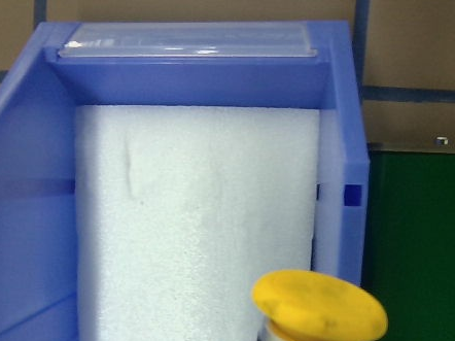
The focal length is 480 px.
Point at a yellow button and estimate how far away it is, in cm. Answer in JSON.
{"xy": [317, 311], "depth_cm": 13.3}
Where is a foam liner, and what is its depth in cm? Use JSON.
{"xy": [196, 197], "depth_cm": 33.6}
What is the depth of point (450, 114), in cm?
34.9
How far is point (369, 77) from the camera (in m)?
0.349
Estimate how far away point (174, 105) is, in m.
0.333
